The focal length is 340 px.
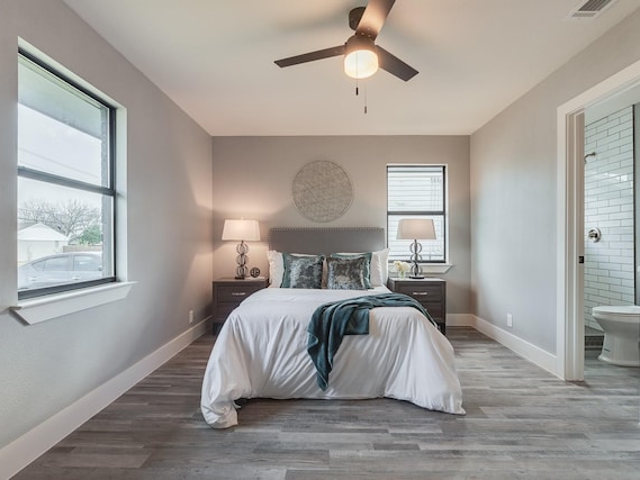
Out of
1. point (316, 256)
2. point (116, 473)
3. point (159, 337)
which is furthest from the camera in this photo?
point (316, 256)

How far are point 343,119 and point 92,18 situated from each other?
2502 mm

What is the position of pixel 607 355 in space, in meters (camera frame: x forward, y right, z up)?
(3.29, 2.71, -1.09)

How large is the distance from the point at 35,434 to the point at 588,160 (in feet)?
18.9

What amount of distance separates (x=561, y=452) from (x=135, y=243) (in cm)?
315

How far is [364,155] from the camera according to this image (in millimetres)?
4559

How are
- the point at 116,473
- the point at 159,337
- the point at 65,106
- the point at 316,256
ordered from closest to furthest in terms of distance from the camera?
the point at 116,473 < the point at 65,106 < the point at 159,337 < the point at 316,256

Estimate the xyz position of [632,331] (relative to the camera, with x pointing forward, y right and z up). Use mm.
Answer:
(3076, 2755, -804)

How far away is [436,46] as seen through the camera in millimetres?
2493

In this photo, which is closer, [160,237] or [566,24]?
[566,24]

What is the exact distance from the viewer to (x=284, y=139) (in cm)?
455

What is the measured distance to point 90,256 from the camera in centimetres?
239

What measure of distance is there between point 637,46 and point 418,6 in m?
1.40

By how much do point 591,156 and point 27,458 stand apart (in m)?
5.80

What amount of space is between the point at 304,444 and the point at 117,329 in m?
1.60

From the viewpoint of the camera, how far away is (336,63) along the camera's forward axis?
106 inches

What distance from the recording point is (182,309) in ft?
11.9

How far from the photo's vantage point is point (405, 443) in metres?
1.95

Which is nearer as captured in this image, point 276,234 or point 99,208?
point 99,208

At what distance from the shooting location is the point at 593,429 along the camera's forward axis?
211 centimetres

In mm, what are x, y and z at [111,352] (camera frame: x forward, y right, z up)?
(2448, -1506, -813)

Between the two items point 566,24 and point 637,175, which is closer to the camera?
point 566,24

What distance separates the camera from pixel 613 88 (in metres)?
2.34
